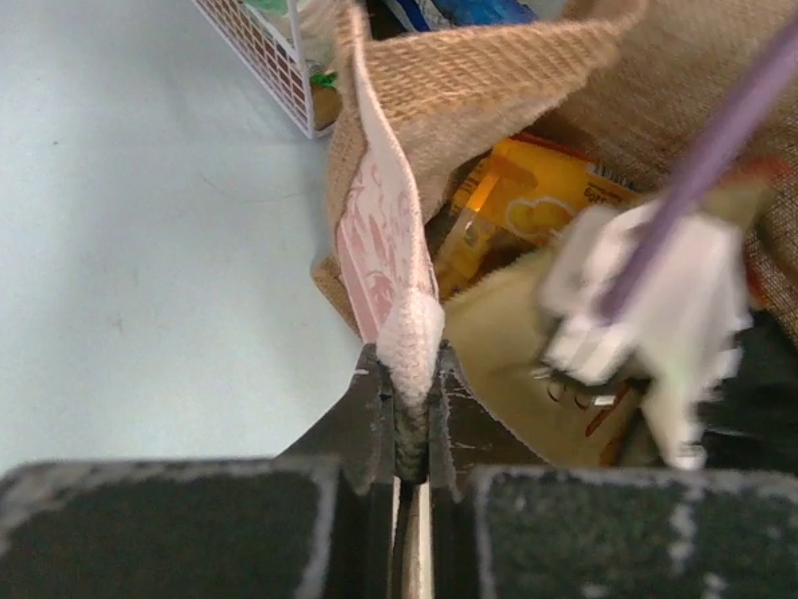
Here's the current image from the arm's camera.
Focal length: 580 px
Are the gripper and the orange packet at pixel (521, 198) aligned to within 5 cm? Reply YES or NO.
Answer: NO
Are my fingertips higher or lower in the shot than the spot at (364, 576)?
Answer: higher
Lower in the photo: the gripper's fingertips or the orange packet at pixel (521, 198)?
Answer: the gripper's fingertips
